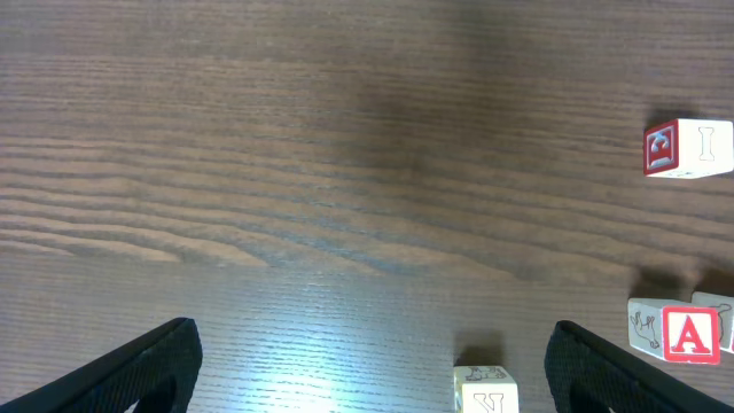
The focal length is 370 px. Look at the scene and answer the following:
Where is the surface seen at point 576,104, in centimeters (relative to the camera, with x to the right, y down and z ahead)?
(13.7, -6.8, 24.6)

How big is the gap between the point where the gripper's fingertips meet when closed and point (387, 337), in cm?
15.1

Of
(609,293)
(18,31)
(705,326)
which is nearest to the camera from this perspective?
(705,326)

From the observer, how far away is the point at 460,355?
0.235 metres

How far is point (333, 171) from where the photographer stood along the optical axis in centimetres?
24.8

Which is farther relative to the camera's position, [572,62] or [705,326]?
[572,62]

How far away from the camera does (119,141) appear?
25.6cm

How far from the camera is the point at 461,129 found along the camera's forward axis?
0.813 ft

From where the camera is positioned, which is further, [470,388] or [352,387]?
[352,387]

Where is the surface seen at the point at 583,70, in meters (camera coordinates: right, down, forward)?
(0.143, -0.092, 0.248)

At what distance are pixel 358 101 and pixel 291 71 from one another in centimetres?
5.1

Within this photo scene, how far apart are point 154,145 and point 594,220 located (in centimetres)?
29.9

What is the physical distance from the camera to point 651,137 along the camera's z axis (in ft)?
0.767

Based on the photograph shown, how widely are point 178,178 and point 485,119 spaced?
21.1 centimetres

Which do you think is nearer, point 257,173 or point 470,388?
point 470,388

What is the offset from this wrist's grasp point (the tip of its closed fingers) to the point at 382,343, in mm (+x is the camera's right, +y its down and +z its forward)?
(9, 53, 142)

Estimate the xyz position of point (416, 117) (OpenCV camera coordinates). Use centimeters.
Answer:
(3.1, -6.0, 25.0)

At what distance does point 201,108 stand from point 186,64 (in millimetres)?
34

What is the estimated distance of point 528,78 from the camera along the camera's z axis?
0.817 ft

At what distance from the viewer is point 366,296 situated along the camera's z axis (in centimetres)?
24.0

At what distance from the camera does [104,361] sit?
0.068m

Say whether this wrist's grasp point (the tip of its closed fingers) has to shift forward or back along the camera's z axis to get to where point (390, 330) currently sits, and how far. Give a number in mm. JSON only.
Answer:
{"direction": "forward", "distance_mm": 142}

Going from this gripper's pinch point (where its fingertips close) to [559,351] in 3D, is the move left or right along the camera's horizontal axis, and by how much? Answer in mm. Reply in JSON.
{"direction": "right", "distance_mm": 47}

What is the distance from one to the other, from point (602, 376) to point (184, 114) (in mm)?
272

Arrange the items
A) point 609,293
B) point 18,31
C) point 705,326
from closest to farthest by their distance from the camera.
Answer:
1. point 705,326
2. point 609,293
3. point 18,31

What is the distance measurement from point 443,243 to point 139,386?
0.633 feet

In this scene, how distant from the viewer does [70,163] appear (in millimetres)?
256
